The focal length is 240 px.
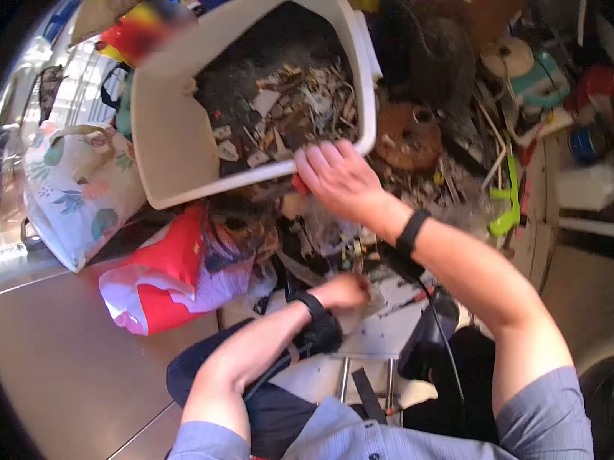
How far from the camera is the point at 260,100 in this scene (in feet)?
1.971

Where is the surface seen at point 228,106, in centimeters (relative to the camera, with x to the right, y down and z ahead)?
(-25.5, -38.4, 64.1)

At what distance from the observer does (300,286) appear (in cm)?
62.8

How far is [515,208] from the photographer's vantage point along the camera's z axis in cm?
42.2

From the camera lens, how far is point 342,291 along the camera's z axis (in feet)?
1.419

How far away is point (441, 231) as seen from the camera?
0.249m

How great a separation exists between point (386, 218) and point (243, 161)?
19.99 inches

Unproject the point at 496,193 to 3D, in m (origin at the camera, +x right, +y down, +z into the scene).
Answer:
(0.458, -0.095, 0.436)

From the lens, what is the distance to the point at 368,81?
0.288 metres

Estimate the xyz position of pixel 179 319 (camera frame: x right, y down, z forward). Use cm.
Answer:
(-26.1, 17.5, 40.0)

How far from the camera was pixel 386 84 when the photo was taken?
0.534 metres

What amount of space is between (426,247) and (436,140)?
36.7cm

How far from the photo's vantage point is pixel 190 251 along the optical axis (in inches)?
17.13

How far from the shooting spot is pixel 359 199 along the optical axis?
312mm

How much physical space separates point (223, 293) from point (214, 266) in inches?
2.63

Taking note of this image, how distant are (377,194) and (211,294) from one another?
1.280 feet

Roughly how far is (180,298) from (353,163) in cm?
38.4
